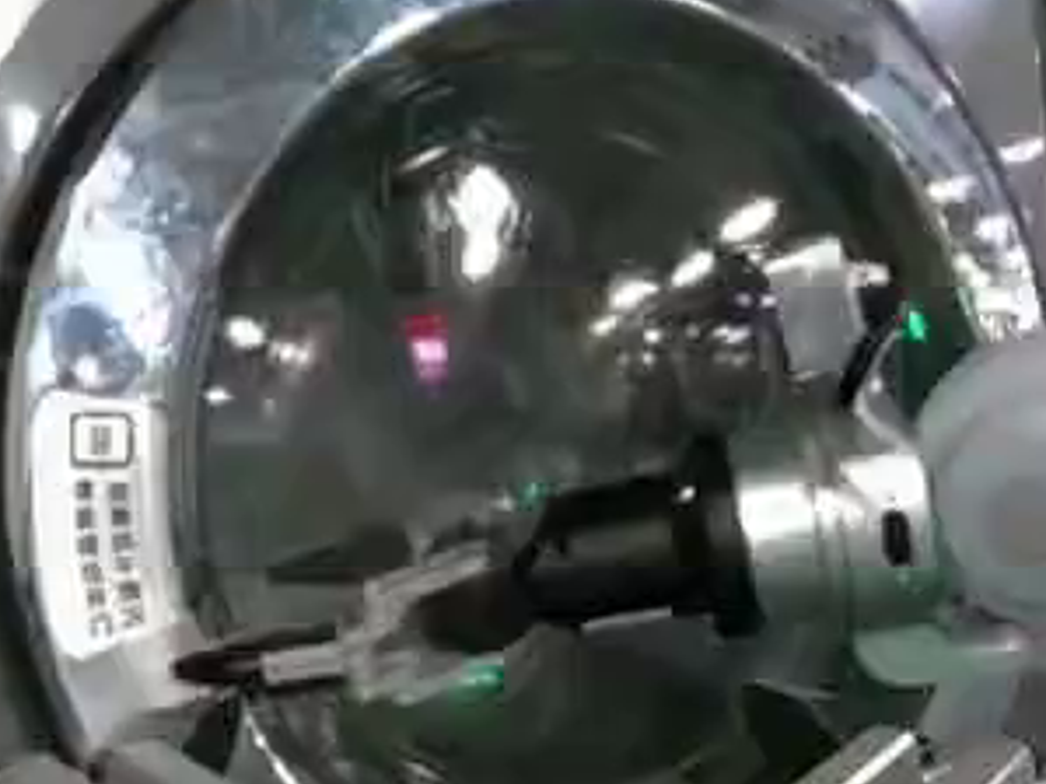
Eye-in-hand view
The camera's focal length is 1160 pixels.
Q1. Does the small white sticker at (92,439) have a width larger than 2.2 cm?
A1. Yes.

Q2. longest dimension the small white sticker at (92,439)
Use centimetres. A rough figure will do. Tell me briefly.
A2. Best guess, 10 cm.

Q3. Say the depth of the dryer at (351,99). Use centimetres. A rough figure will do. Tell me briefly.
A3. The depth is 51 cm.

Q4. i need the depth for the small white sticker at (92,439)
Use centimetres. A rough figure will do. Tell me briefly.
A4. Approximately 46 cm.

